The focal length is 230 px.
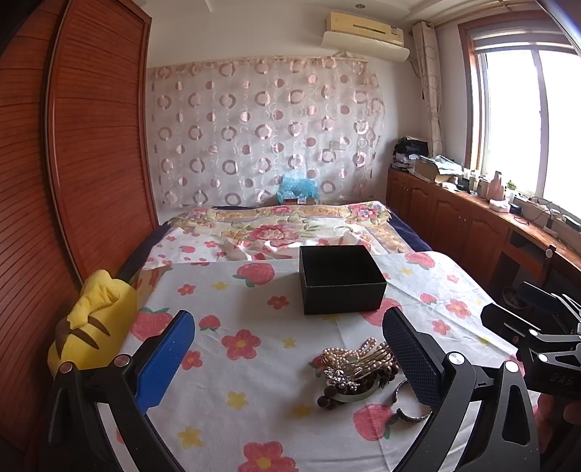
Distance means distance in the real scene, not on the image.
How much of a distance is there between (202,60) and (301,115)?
1.121 meters

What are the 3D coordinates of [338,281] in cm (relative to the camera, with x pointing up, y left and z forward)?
(-8.2, -8.6, 40.7)

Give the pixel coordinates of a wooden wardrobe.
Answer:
[64,177]

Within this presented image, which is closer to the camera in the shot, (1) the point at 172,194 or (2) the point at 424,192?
(2) the point at 424,192

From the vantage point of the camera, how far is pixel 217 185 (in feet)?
6.956

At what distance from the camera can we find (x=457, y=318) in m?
0.310

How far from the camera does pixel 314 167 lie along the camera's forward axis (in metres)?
2.186

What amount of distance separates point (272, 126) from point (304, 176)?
0.583 meters

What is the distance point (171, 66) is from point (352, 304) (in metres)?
2.446

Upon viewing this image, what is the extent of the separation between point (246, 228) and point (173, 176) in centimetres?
124.3

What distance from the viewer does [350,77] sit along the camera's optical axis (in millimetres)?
1802

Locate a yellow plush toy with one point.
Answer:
(90, 324)

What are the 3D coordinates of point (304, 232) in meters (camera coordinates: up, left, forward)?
(0.019, -0.076, 1.286)

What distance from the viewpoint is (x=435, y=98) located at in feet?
5.271

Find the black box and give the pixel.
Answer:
(341, 279)

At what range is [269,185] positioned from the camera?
219.7cm

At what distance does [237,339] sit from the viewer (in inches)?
11.83

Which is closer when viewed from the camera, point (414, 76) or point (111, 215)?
point (111, 215)

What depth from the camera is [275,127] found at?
1971 millimetres

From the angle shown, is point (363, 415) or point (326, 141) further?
point (326, 141)
